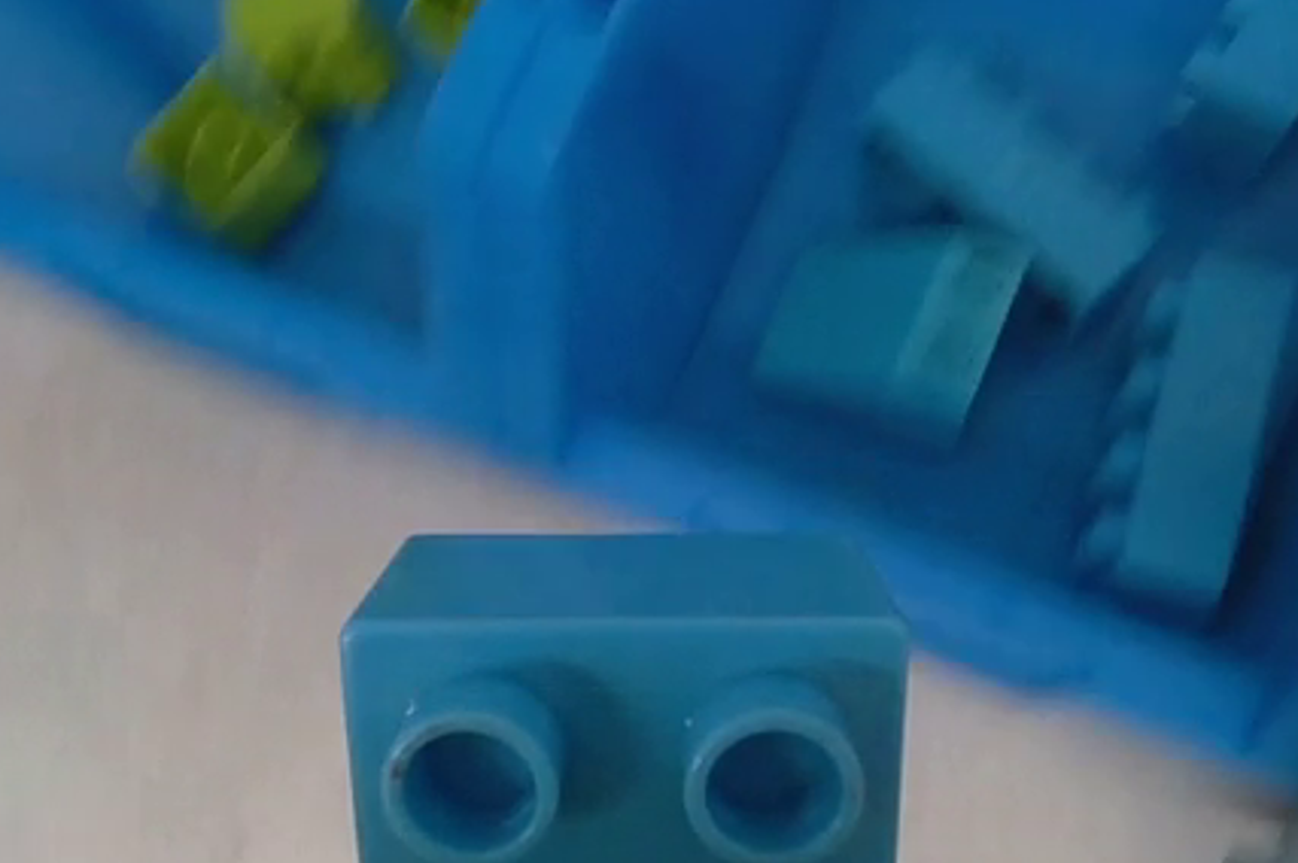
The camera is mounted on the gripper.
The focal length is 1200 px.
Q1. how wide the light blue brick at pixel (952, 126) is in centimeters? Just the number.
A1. 2.4

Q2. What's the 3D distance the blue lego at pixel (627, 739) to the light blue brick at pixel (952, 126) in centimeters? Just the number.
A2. 21.2

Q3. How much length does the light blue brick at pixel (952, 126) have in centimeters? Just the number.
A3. 6.2

